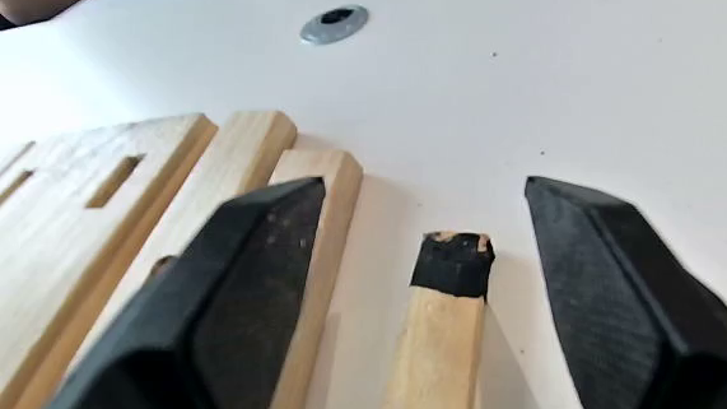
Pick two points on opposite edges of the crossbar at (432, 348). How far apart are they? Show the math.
Actual span ≈ 2.4 cm
Opposite edges: (398, 344), (479, 355)
Span in pixels = sqrt((479 - 398)^2 + (355 - 344)^2) = 82 px
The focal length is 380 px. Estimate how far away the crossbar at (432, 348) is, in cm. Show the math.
Distance from the camera = focal length * actual span / span in pixels = 380 * 2.4 / 82 = 11.1 cm
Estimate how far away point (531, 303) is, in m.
0.126
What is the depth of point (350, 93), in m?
0.237
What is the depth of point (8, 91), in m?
0.402
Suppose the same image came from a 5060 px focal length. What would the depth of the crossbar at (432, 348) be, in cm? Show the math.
Distance from the camera = focal length * actual span / span in pixels = 5060 * 2.4 / 82 = 148.1 cm
